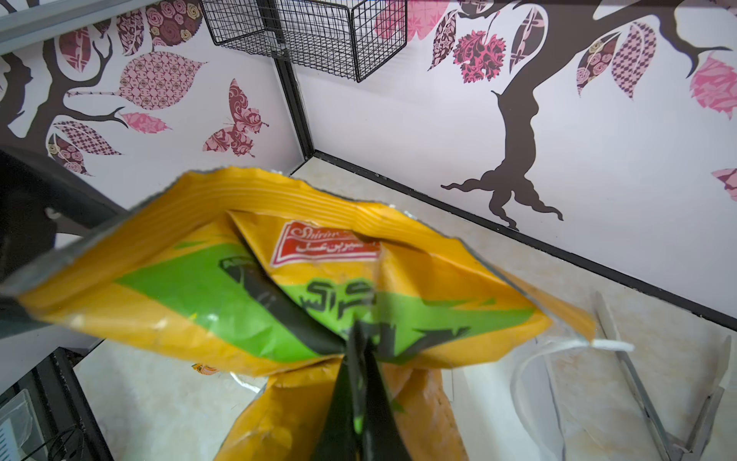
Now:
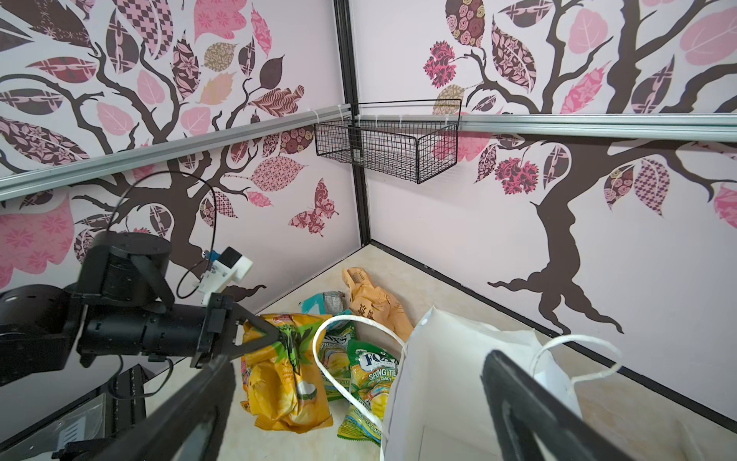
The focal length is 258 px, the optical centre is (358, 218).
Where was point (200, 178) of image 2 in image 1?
[24, 103]
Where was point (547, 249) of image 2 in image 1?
[504, 145]
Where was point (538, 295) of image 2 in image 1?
[489, 193]
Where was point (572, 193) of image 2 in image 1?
[541, 77]
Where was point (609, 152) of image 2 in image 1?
[596, 15]
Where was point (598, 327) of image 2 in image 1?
[542, 217]
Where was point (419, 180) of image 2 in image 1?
[359, 76]
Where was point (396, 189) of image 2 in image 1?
[335, 85]
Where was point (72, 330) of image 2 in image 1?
moved
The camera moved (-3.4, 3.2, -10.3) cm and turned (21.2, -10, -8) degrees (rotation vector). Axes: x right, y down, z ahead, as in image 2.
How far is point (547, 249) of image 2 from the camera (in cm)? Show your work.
Same point in image 1: (504, 145)
Lens distortion: small
With the camera's turn undone = (504, 145) rotated by (-21.2, 10, 8) degrees = (570, 266)
Disparity in x = 570 - 547 = 23 px
Pixels from centre = 570 - 358 = 212 px
Depth = (focal length · move right - pixels from centre · move ahead) / disparity = (258 · (-3.4) - 212 · (-10.3)) / 23 = (-877.2 - (-2183.6)) / 23 = 1306.4 / 23 = 56.8 cm
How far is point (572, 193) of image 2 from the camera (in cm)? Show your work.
Same point in image 1: (541, 77)
Lens distortion: small, but non-square pixels can throw off triangulation
Estimated depth ≈ 49.5 cm
